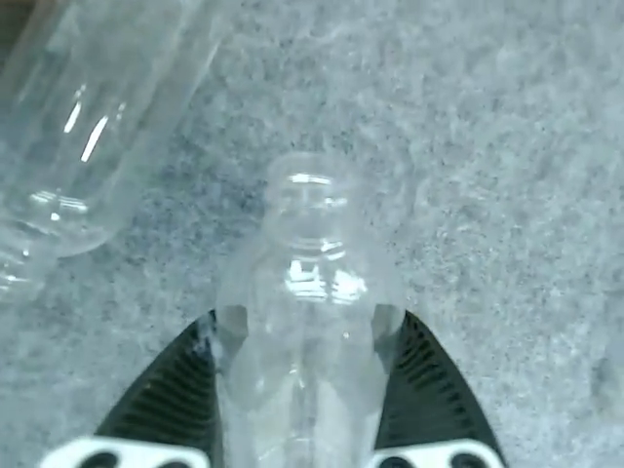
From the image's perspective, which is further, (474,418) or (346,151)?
(346,151)

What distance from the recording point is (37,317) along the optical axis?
0.141 m

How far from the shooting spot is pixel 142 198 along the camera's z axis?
143mm

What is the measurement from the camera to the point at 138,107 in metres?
0.141

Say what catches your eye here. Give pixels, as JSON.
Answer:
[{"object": "clear bottle", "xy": [310, 264]}]

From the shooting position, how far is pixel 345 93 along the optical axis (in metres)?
0.152

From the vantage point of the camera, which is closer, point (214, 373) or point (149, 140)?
point (214, 373)

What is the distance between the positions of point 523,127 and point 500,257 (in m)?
0.049

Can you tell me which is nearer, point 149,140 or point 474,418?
point 474,418

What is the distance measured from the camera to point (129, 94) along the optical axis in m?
0.140

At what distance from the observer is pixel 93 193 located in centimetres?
14.0

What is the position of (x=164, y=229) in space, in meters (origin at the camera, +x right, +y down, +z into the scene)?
(-0.052, -0.002, 0.145)

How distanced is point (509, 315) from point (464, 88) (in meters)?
0.087

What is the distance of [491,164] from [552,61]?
0.044 m

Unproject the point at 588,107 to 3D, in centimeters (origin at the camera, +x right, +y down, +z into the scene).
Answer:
(10.1, -4.8, 16.8)

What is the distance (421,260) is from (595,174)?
0.077 meters

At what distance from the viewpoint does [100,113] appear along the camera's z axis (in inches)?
5.47

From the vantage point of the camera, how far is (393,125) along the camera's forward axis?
6.12 inches
